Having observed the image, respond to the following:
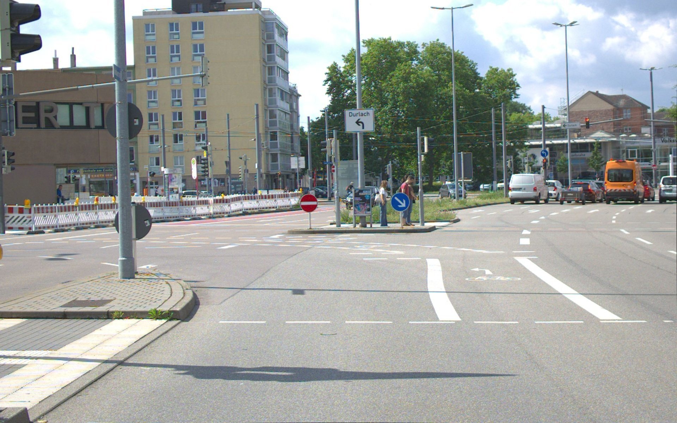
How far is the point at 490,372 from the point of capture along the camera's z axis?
10123mm

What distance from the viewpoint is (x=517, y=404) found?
8.59 m

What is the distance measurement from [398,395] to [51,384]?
106 inches

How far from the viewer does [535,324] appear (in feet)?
44.8

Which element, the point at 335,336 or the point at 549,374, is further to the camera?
the point at 335,336

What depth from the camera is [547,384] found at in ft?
30.8

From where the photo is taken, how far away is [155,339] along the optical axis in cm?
1207

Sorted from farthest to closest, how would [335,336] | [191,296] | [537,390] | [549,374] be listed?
1. [191,296]
2. [335,336]
3. [549,374]
4. [537,390]

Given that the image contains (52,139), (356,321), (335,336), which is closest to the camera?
(335,336)

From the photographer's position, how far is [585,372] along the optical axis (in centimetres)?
1005

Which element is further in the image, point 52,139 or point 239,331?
point 52,139

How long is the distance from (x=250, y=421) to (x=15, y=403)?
1.78 metres

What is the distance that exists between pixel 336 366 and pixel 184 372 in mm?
1296

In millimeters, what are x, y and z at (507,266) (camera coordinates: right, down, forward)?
(3208, 1107, 22663)

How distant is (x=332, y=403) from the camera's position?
28.3ft

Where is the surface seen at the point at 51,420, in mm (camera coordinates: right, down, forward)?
(-1879, 1394, 7968)

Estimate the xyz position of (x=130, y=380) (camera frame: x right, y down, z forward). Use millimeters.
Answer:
(-1663, 1388, 9754)

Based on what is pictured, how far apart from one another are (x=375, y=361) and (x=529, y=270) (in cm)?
1134

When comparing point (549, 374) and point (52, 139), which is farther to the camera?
point (52, 139)

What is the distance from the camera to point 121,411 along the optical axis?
8300mm

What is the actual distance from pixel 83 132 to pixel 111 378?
5401 centimetres

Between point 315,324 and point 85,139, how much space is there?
50.8m

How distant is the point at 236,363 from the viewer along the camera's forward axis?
10.7 m
